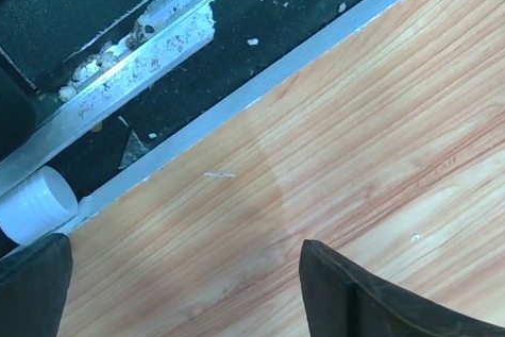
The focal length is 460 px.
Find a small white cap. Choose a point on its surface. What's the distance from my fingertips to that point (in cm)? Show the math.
Where the fingertips would meet: at (182, 249), depth ≈ 14.9 cm
Small white cap: at (37, 204), depth ≈ 14.9 cm
Ahead = object depth - fingertip depth = 14.9 - 14.9 = 0.0 cm
Right of the fingertips ≈ -4.7 cm
Down from the fingertips ≈ -1.5 cm
Straight-line distance = √(ahead² + right² + down²) = √(0.0² + (-4.7)² + (-1.5)²) = 4.9 cm
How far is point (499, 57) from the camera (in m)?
0.147
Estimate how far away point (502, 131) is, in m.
0.160
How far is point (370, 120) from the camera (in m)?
0.150
